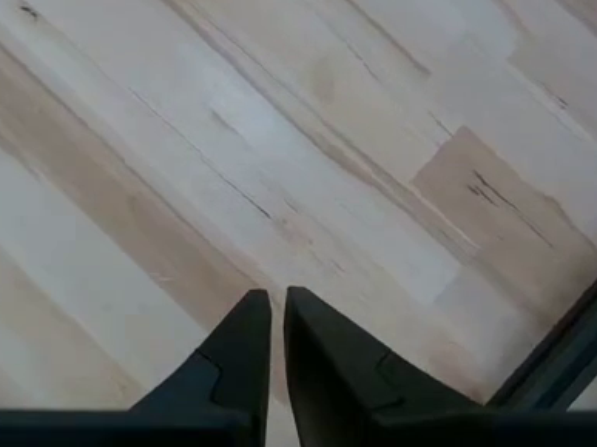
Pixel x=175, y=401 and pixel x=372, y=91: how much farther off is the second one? Looks like 22.0cm.
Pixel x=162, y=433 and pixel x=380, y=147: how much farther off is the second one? Looks like 24.2cm.
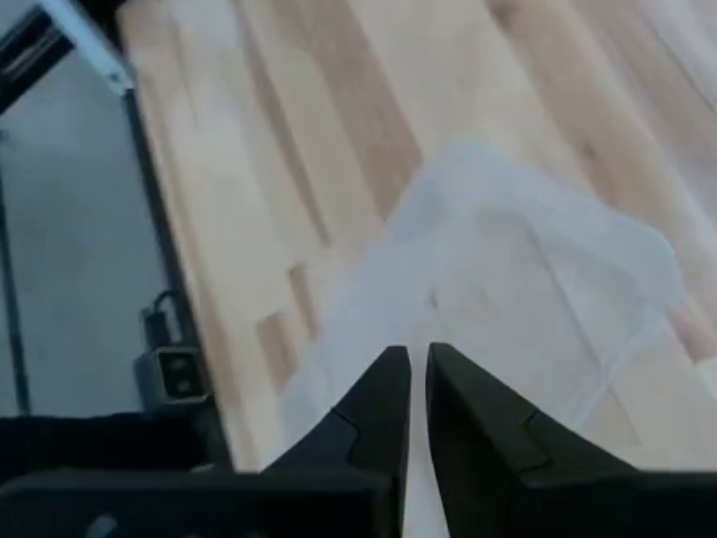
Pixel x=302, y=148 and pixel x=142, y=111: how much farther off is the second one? Looks like 9.8cm.
